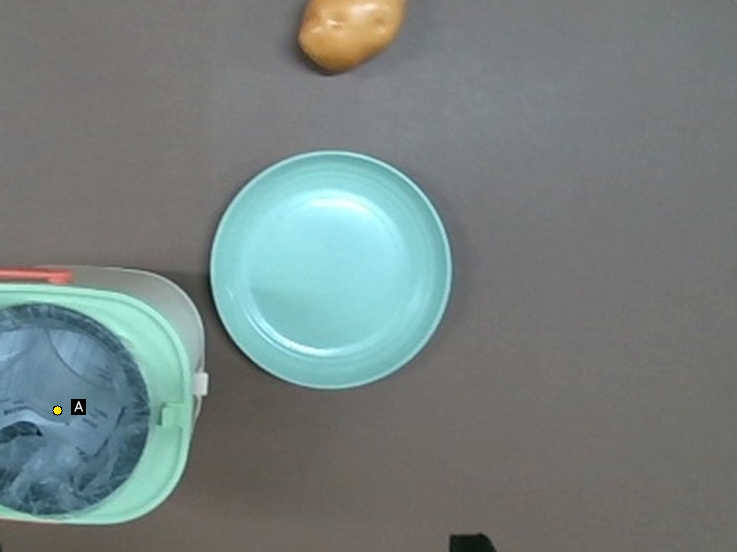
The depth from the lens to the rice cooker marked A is 18.7 inches.
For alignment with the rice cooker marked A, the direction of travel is left.
